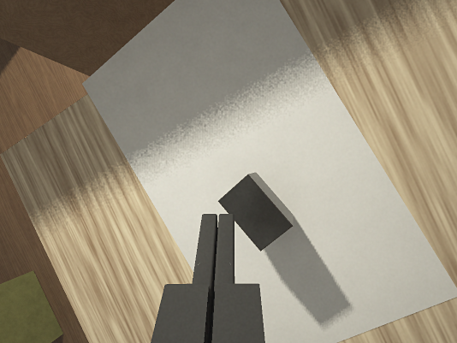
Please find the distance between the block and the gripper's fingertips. About 0.104 meters.
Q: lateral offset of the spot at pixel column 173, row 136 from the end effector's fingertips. 0.069 meters to the left.
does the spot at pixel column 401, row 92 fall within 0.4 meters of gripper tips Yes.
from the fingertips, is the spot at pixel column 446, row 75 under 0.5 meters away Yes.
